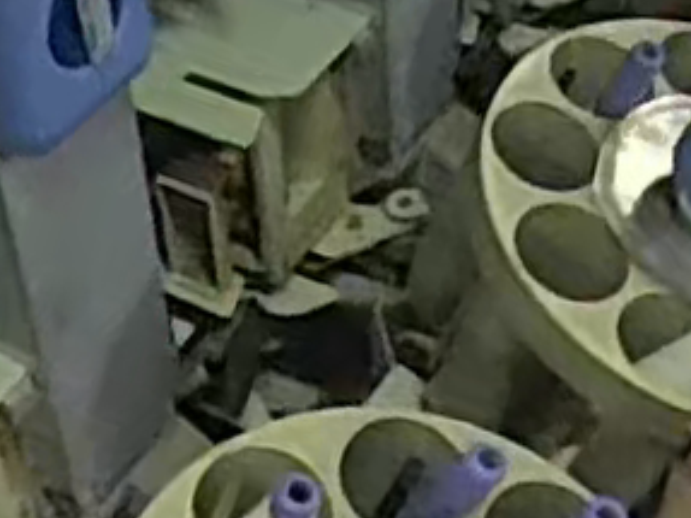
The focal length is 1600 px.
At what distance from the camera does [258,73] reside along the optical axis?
1003mm

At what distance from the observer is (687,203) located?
80.0 cm

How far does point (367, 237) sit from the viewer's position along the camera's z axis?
1047 mm

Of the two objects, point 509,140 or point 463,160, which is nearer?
point 509,140

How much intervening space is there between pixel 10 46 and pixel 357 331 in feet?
1.528

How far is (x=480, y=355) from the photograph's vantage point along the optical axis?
33.55 inches

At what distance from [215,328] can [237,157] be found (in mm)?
118

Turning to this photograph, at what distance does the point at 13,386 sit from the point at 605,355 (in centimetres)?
27.8

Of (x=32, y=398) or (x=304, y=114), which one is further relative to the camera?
(x=304, y=114)

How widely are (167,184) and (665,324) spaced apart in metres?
0.314

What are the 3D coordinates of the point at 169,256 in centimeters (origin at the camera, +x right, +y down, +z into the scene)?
(-10.8, -0.2, 98.2)

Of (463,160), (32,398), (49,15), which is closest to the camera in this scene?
(49,15)

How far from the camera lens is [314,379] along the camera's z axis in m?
1.084

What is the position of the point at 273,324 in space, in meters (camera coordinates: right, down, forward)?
(-0.047, 0.042, 1.032)

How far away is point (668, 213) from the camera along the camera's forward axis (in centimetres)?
81.6

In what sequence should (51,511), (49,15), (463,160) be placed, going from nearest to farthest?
(49,15)
(51,511)
(463,160)

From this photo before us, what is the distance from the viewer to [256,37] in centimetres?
97.5

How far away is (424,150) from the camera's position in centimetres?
102.2

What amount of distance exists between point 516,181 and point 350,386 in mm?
332

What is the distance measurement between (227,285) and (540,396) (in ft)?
0.802

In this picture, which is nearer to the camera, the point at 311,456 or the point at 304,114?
the point at 311,456

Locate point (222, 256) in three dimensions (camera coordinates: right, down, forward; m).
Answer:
(-0.077, -0.002, 0.994)

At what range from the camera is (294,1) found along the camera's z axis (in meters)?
0.953
